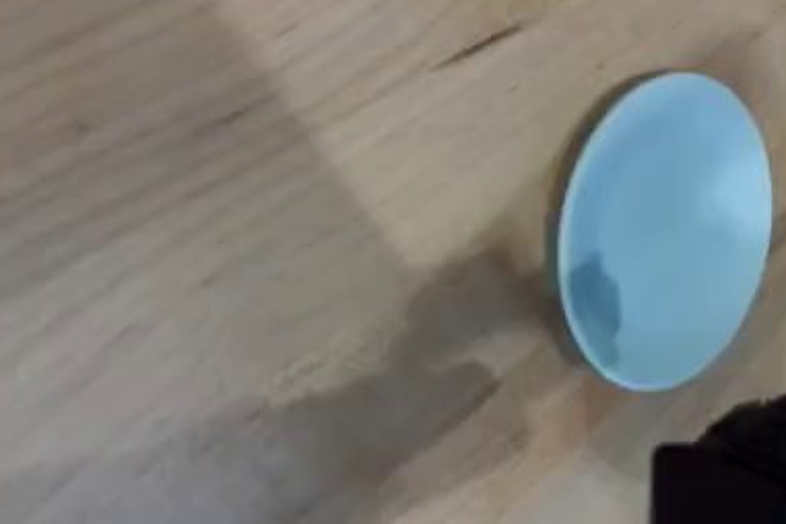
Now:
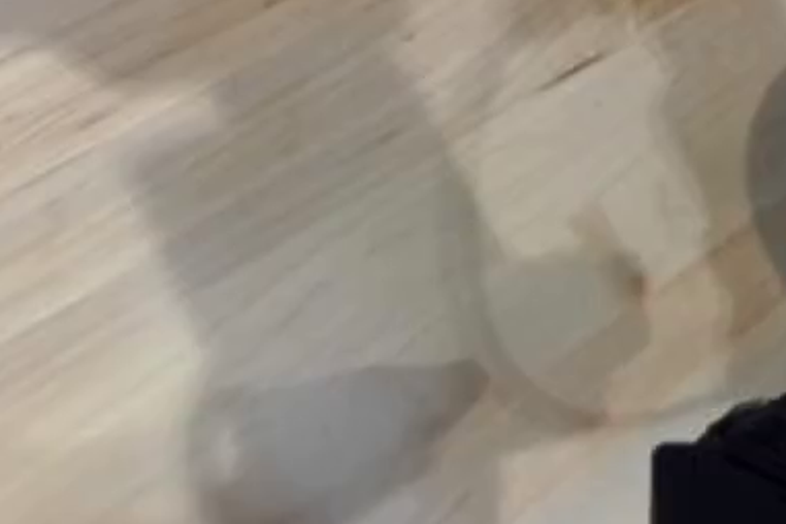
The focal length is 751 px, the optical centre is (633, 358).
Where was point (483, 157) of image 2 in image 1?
[369, 151]
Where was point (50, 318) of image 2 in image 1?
out of view
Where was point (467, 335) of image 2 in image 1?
[343, 389]
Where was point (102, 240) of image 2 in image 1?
out of view
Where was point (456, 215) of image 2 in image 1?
[331, 229]
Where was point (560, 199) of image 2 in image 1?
[465, 208]
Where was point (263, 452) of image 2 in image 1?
out of view
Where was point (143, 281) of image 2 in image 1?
out of view
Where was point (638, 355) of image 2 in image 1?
[550, 398]
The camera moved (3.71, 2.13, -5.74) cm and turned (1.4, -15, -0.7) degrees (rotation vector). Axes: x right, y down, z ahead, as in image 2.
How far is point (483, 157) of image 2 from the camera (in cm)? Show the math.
In image 1: (369, 151)
Lens distortion: small
With the camera's turn undone = (369, 151) rotated by (-1.4, 15, 0.7) degrees = (579, 179)
Disparity in x = 579 - 483 = 96 px
Pixels from centre = 579 - 633 = -54 px
Depth = (focal length × move right - pixels from centre × move ahead) / disparity = (751 × 3.71 - (-54) × (-5.74)) / 96 = (2786.21 - 309.96) / 96 = 2476.25 / 96 = 25.8 cm
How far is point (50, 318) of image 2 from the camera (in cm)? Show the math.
In image 1: out of view, so can't triangulate
Estimated depth ≈ 20.8 cm
